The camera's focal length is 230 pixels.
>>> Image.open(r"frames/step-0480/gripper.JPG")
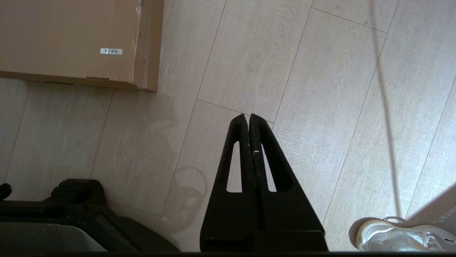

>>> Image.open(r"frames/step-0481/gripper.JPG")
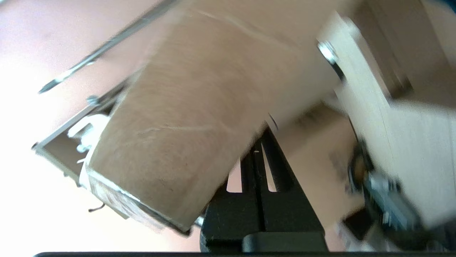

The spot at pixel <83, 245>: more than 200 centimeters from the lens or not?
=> no
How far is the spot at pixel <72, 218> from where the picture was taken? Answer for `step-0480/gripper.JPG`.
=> Approximately 34.2 centimeters.
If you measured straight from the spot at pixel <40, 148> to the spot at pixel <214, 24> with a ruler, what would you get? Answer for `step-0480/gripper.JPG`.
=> roughly 53.7 centimeters
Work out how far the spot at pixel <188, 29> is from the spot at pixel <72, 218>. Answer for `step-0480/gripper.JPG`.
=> Looks like 45.1 centimeters.
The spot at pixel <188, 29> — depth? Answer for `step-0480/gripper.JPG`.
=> About 55.1 centimeters from the camera.
